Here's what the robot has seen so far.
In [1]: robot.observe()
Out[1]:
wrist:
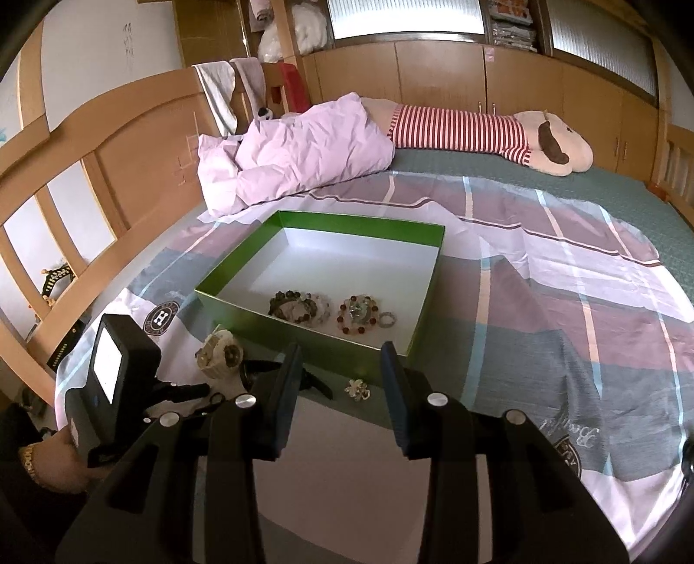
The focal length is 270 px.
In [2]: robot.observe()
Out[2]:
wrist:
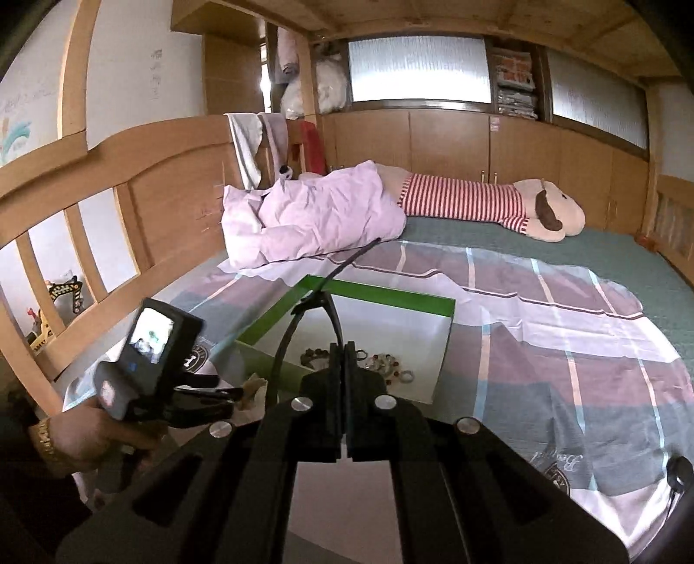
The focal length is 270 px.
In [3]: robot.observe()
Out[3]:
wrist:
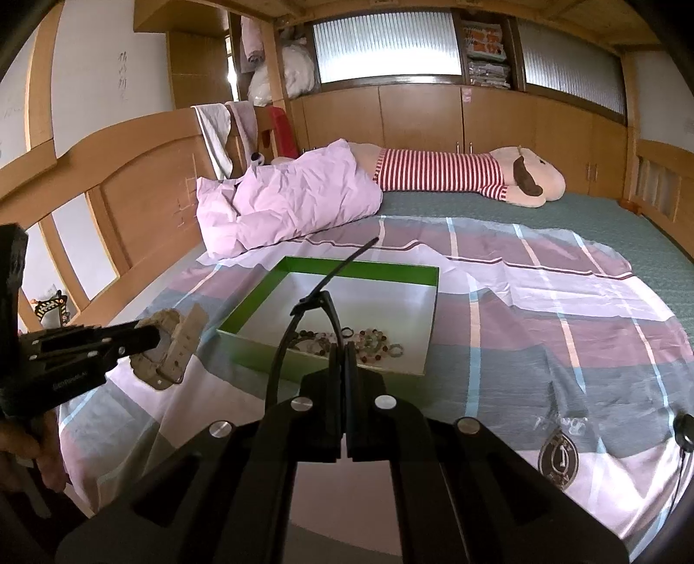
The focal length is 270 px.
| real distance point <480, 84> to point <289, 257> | 136.1 cm |
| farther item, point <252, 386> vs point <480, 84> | point <480, 84> |
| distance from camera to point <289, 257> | 48.1 cm |
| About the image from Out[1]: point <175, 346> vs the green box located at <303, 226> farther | the green box located at <303, 226> |
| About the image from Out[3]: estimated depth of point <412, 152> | 100.0 cm |
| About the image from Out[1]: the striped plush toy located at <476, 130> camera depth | 75.5 cm |
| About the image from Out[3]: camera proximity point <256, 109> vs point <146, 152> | point <146, 152> |
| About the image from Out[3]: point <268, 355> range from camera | 31.4 cm |
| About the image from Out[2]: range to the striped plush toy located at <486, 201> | 90.4 cm |
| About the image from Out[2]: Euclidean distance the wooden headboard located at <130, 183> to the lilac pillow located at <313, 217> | 50.2 cm |
